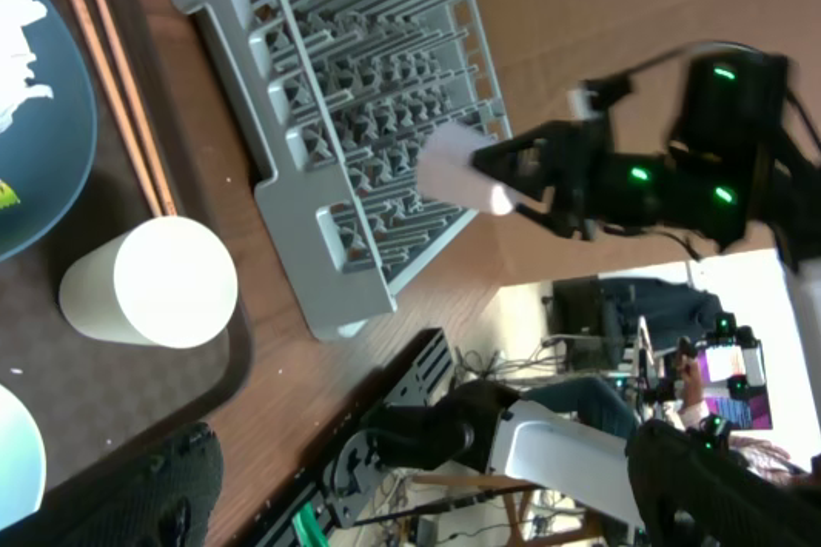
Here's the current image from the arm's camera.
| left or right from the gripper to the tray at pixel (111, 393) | Left. |
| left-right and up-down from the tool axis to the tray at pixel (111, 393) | Left by 7.9 inches, then down by 5.5 inches. |
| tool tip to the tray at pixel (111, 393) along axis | 7.2 inches. |
